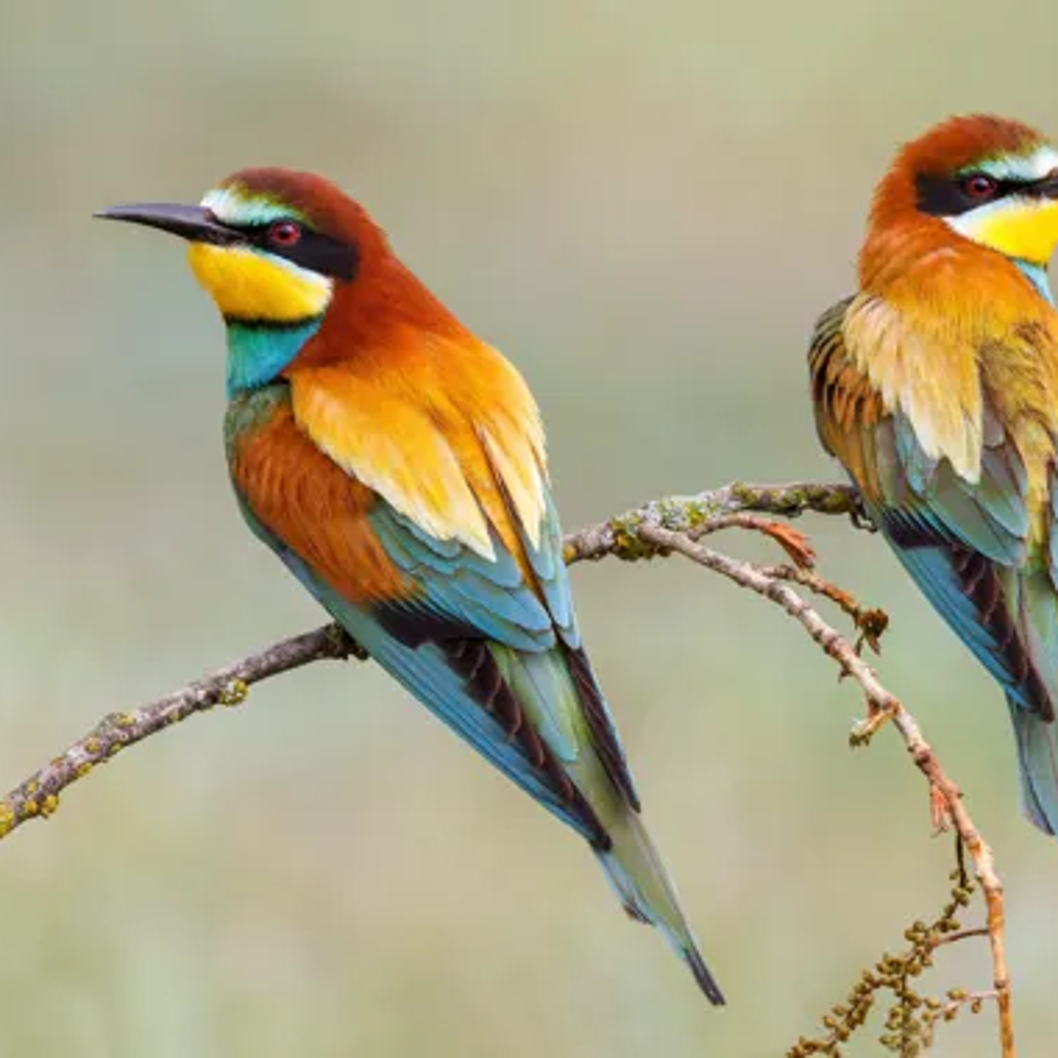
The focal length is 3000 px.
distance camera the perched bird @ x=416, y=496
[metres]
about 0.763 metres
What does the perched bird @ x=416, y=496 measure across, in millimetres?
about 72 millimetres
